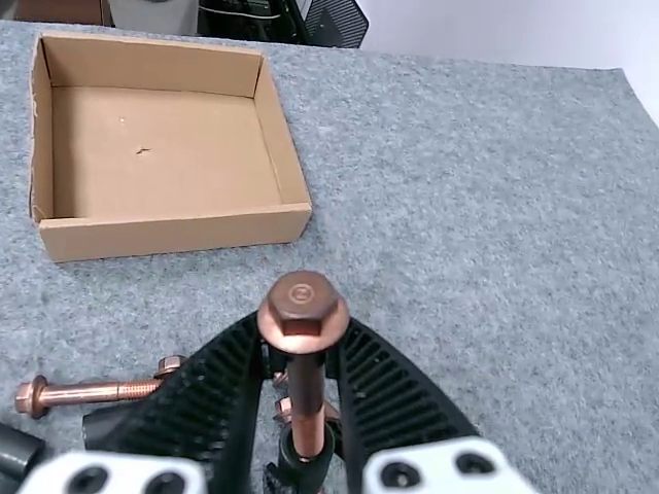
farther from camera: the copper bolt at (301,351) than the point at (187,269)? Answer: nope
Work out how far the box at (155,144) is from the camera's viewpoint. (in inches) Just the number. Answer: 14.2
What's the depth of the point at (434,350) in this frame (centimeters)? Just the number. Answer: 31.7
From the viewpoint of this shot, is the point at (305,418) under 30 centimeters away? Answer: yep
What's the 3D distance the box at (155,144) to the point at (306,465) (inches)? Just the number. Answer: 10.9
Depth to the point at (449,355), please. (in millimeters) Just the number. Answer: 318
